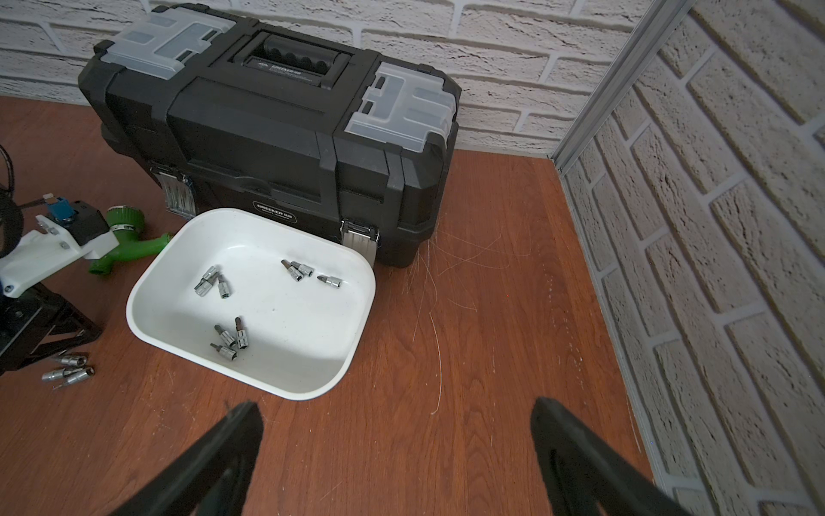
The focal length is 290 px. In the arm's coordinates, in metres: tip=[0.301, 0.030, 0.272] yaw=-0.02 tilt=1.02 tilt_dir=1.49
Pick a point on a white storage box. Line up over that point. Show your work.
White storage box: at (305, 319)
Going straight down, the gripper lands at: (374, 438)
Gap right in the image ≈ -0.093 m
Gap up in the image ≈ 0.119 m
Image right, in the arm's axes = (cos(yaw), sin(yaw)) = (cos(-0.02), sin(-0.02)) = (1.000, -0.020)
Image up, in the arm's axes = (-sin(yaw), cos(yaw)) = (0.020, 1.000)
Move = gap right × image right + gap up × image up = -0.093 × (1.000, -0.020) + 0.119 × (0.020, 1.000) = (-0.091, 0.121) m
Goal = tip + move = (0.301, 0.030) + (-0.091, 0.121) = (0.210, 0.151) m
Distance to move = √((-0.091)² + 0.121²) = 0.151 m
Already lined up (within 0.02 m)? 0.151 ≥ 0.02, so no
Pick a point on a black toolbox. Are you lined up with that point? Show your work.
Black toolbox: at (282, 124)
Going straight down, the gripper lands at: (374, 438)
Gap right in the image ≈ -0.110 m
Gap up in the image ≈ 0.244 m
Image right, in the arm's axes = (cos(yaw), sin(yaw)) = (cos(-0.02), sin(-0.02)) = (1.000, -0.020)
Image up, in the arm's axes = (-sin(yaw), cos(yaw)) = (0.020, 1.000)
Move = gap right × image right + gap up × image up = -0.110 × (1.000, -0.020) + 0.244 × (0.020, 1.000) = (-0.105, 0.246) m
Goal = tip + move = (0.301, 0.030) + (-0.105, 0.246) = (0.196, 0.276) m
Distance to move = √((-0.105)² + 0.246²) = 0.267 m
Lined up (within 0.02 m)? 0.267 ≥ 0.02, so no
